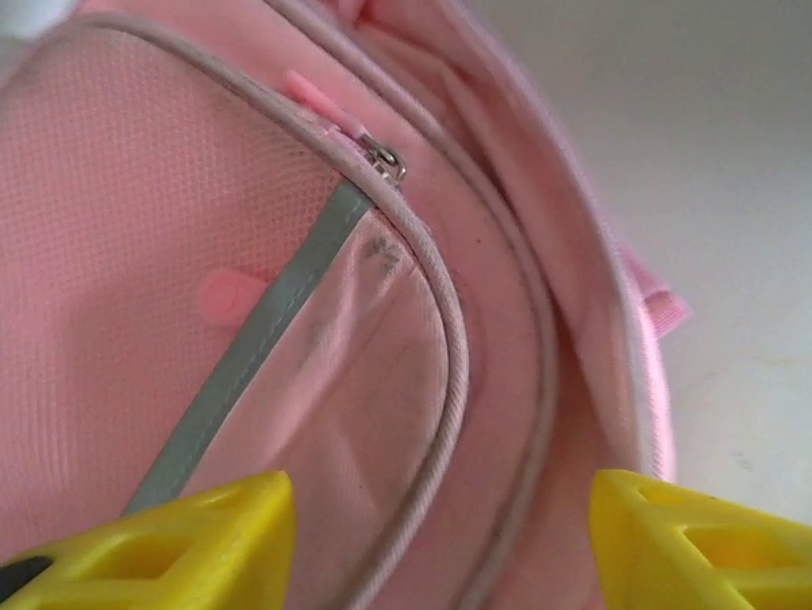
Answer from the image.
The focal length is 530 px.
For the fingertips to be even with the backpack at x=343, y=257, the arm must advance two inches.
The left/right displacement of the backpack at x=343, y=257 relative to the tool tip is one inch to the left.
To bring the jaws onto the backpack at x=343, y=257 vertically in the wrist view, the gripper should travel one inch up.
